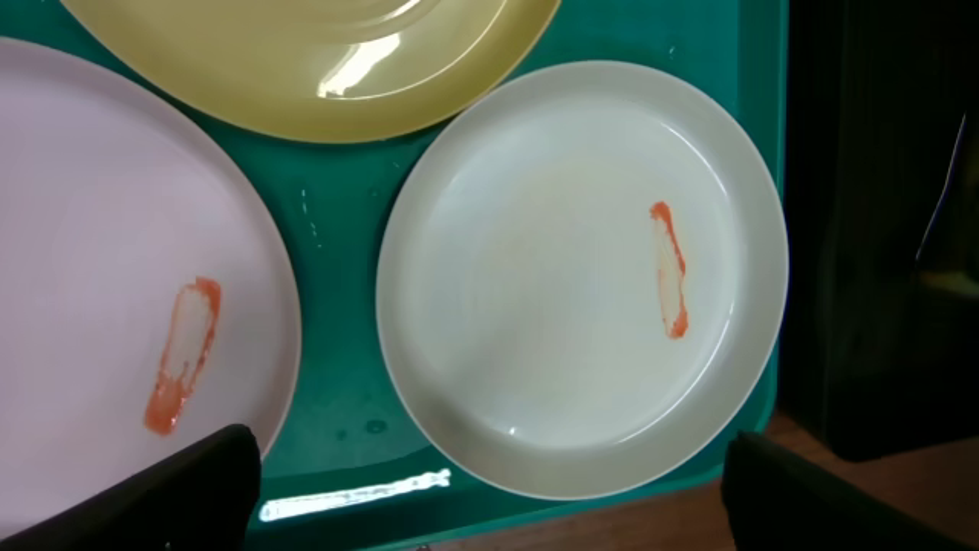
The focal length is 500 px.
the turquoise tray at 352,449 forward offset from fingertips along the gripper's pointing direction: 9.0 centimeters
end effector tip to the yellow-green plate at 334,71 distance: 15.4 centimeters
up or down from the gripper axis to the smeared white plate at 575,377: down
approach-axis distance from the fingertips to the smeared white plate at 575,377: 11.8 centimeters
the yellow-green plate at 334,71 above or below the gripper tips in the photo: above
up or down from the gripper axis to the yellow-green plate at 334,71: up
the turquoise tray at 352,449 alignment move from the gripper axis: 6.0 centimeters left, then 9.1 centimeters down
